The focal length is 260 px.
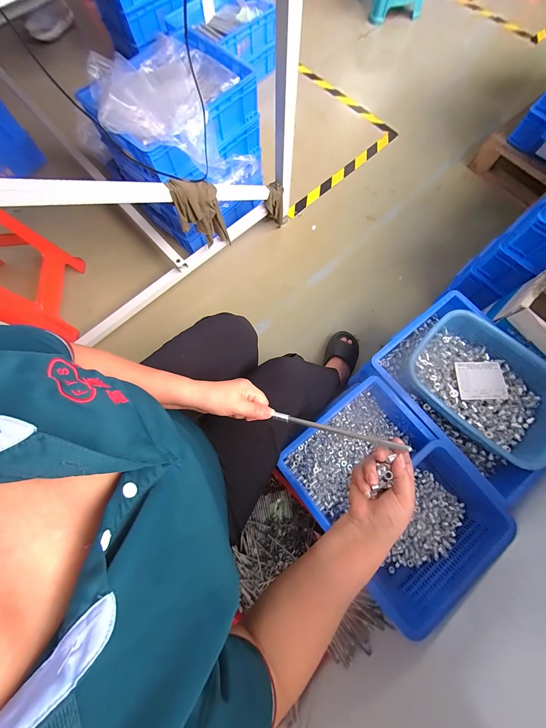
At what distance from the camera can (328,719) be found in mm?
510

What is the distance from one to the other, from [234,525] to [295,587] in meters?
0.158

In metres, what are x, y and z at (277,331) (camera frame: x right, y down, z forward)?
(0.018, -0.122, 0.979)

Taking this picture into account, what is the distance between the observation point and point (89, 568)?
138 mm

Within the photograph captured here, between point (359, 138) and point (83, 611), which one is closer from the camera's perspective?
point (83, 611)

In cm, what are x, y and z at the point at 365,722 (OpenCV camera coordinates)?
(16.2, 62.7, 45.5)

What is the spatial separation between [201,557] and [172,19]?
1976mm

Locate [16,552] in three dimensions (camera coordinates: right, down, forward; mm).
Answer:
(-135, 100, 137)

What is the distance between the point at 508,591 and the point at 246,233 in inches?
49.10

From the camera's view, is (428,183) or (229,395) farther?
(428,183)

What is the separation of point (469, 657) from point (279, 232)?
1.265 m

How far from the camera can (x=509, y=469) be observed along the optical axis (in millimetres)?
602

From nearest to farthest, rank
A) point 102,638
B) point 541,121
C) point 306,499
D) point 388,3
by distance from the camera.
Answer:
point 102,638 < point 306,499 < point 541,121 < point 388,3

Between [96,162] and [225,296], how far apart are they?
2.791ft

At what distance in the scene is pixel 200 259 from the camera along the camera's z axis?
918mm

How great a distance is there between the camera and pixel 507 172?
3.657 feet

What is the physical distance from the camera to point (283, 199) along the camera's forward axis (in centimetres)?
98.5

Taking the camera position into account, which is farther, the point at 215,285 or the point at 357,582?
the point at 215,285

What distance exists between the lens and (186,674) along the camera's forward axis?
0.535 ft

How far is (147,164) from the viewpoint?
702 millimetres

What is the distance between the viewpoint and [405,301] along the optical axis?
1.009m

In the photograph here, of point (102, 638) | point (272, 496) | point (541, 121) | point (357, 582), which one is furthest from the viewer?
point (541, 121)

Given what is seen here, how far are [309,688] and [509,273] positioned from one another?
1166 mm
